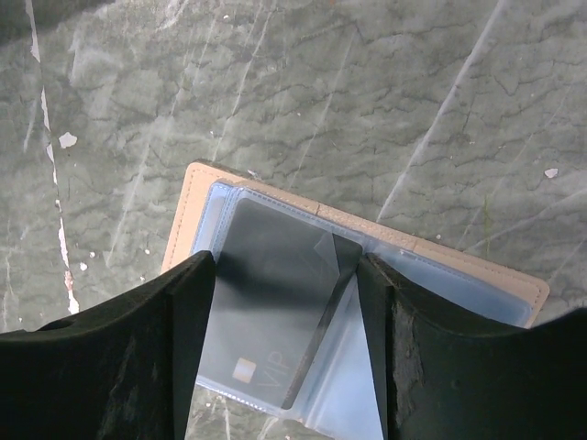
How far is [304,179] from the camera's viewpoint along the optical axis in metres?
0.150

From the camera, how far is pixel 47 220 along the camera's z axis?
0.170 metres

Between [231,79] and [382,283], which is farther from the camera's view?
[231,79]

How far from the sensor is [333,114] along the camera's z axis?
0.142 metres

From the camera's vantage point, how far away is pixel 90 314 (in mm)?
84

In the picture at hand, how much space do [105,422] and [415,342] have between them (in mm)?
65

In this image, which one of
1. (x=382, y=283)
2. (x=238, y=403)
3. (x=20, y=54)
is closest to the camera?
(x=382, y=283)

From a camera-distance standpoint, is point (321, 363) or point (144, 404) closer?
point (144, 404)

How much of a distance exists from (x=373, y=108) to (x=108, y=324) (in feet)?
0.376

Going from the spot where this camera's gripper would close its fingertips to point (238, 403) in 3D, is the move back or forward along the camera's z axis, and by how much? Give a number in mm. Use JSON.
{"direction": "forward", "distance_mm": 33}

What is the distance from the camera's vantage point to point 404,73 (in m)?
0.135

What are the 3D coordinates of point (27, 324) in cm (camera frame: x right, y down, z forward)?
(-14.3, 5.7, 18.8)

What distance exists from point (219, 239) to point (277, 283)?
0.031 meters

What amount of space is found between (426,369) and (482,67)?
0.368 feet

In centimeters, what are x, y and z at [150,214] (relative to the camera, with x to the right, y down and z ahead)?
(-6.8, -0.1, 16.3)

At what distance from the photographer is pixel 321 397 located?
6.47 inches

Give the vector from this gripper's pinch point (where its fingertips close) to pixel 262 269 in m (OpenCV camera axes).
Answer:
(-0.013, 0.005, 0.003)

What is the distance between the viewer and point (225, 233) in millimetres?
155

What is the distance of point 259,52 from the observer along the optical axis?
0.459ft

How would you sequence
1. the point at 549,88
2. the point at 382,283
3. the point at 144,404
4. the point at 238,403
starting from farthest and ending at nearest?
the point at 238,403 → the point at 549,88 → the point at 382,283 → the point at 144,404

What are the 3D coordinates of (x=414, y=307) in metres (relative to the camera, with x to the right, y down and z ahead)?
(0.027, 0.022, 0.087)

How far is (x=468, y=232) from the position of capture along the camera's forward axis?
14.7 centimetres

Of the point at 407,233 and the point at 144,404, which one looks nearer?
the point at 144,404

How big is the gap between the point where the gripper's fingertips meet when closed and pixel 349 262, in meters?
0.024

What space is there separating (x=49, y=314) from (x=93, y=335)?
0.504 ft

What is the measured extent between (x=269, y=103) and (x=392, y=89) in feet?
0.158

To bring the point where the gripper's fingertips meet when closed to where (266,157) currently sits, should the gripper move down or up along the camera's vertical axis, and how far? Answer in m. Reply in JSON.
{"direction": "up", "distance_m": 0.042}
